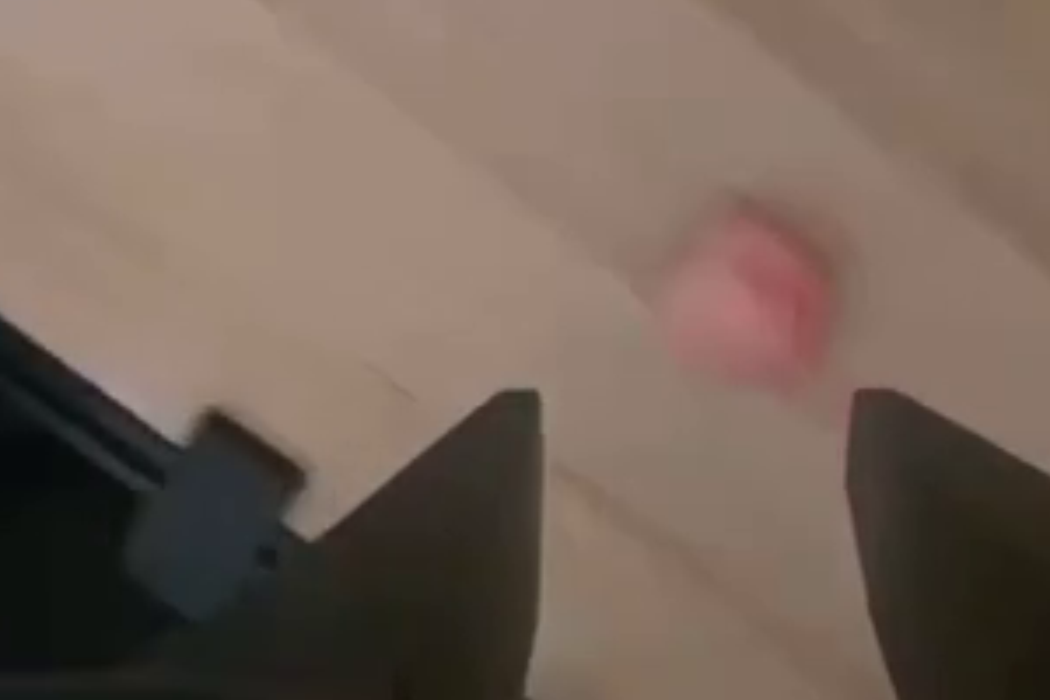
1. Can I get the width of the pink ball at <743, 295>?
2.9 centimeters
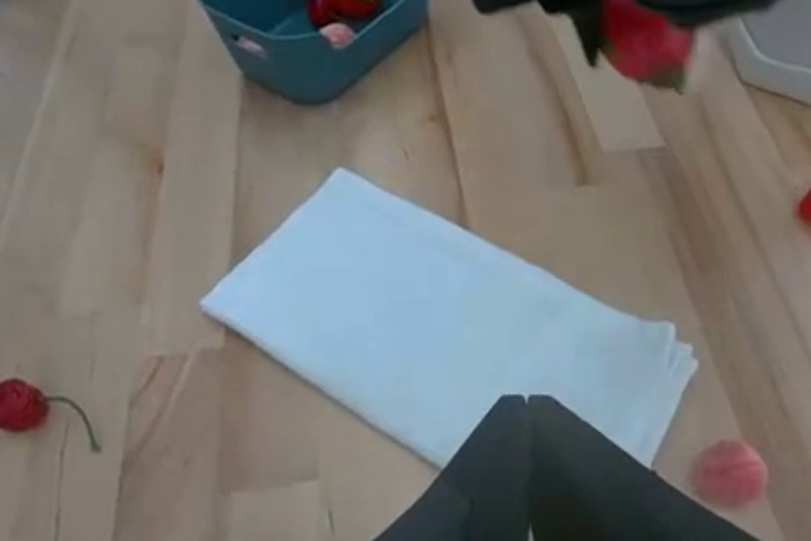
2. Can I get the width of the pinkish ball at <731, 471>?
3.3 centimeters
